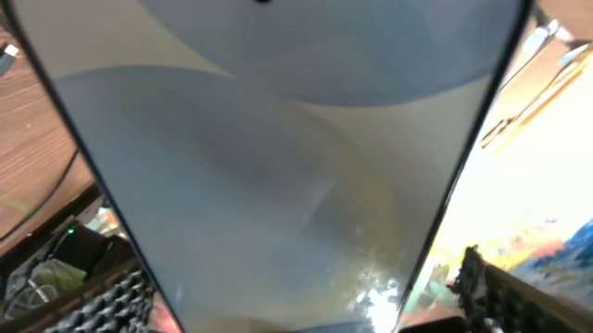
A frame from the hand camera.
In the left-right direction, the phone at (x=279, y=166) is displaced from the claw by 0.3cm left.
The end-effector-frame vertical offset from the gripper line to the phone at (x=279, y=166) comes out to 4.1cm up.
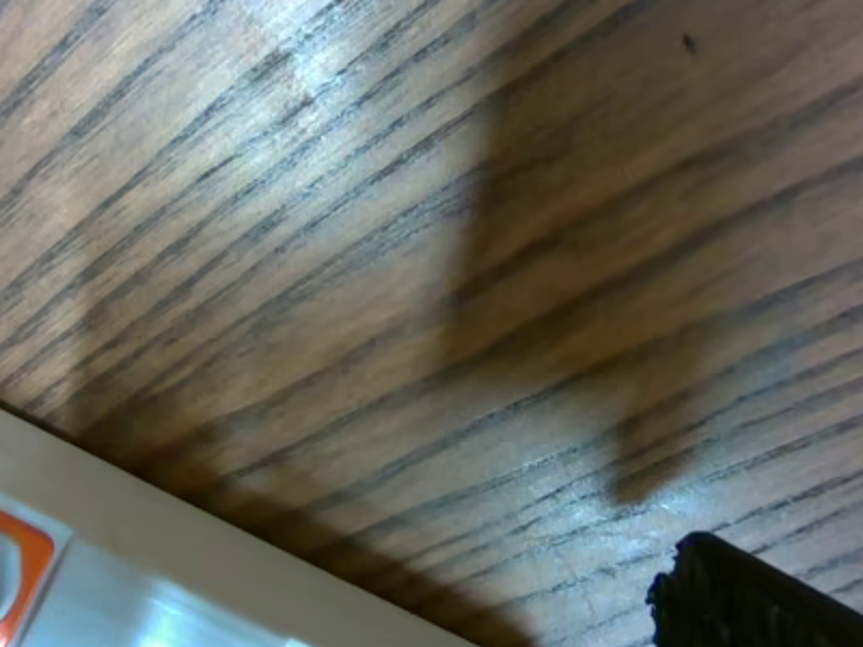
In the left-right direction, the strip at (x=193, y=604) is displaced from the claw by 2.0cm left.
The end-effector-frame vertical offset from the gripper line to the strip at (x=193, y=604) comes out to 1.0cm down.
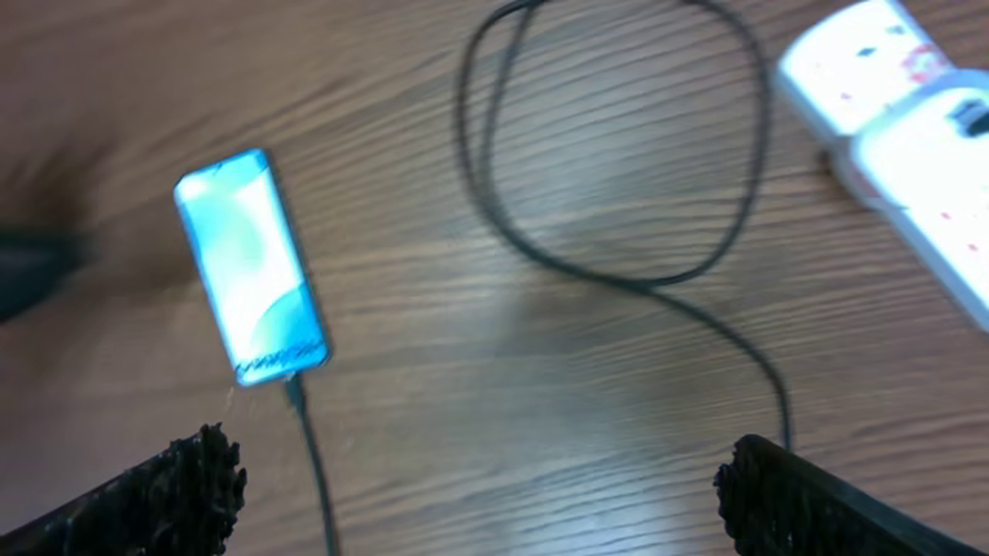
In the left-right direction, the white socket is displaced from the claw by 20.8cm right.
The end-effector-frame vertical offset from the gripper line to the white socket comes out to 4.5cm up.
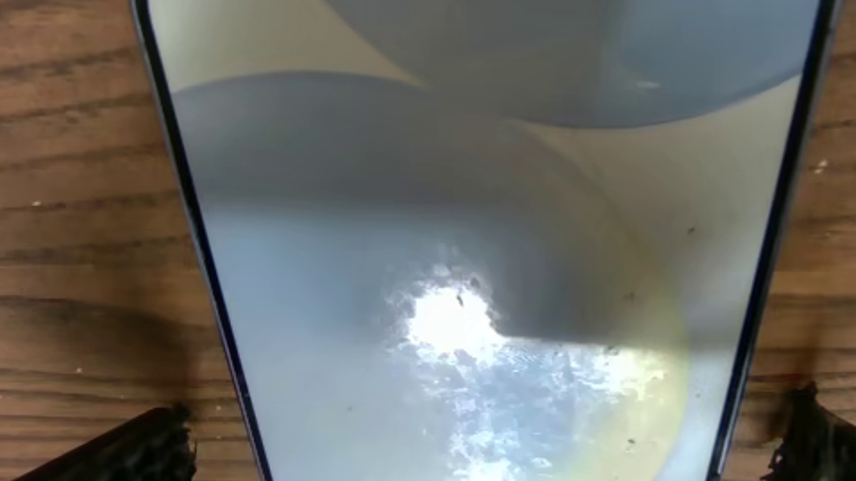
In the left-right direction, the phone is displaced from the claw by 0.3cm right.
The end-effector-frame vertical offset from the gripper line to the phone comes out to 3.8cm up.
